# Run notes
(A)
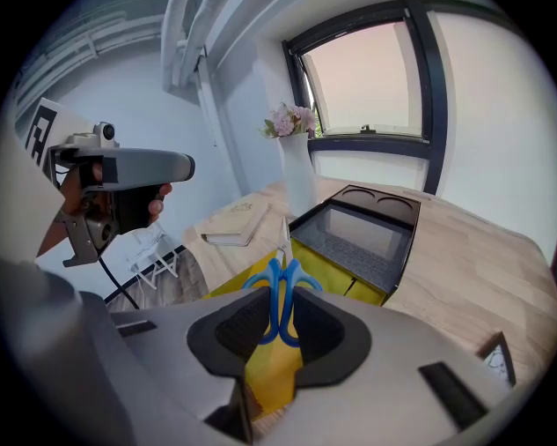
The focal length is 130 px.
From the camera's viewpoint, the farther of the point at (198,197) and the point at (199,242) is the point at (198,197).
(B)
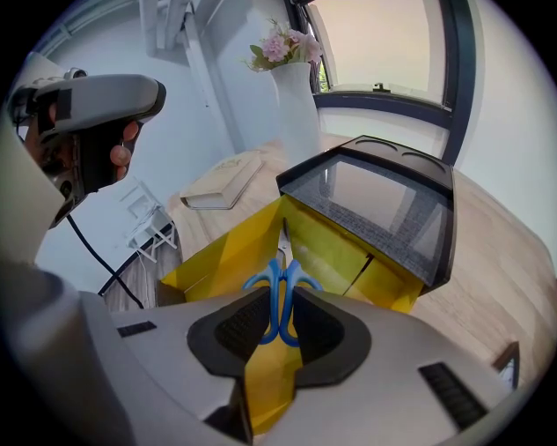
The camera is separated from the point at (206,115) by 107 centimetres.
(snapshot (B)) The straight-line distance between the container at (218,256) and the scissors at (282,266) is 10 centimetres.
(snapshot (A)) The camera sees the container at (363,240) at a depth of 20 centimetres.
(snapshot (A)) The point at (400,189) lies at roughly 43 centimetres from the camera.
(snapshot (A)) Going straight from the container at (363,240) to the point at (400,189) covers 46 centimetres.
